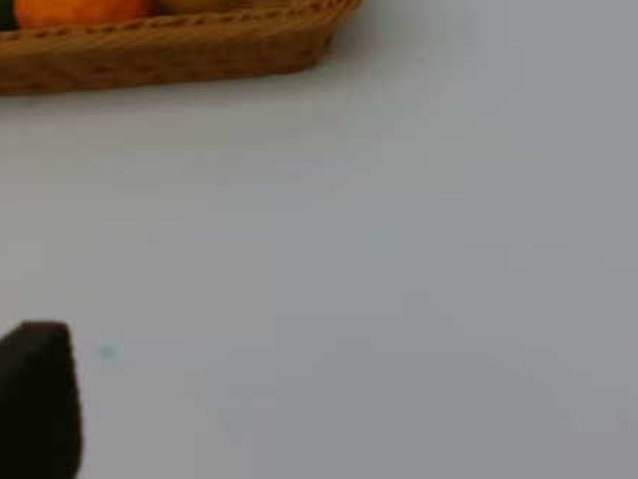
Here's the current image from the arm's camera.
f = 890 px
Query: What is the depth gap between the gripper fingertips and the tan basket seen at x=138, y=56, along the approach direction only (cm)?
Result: around 38.7 centimetres
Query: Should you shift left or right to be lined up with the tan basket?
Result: left
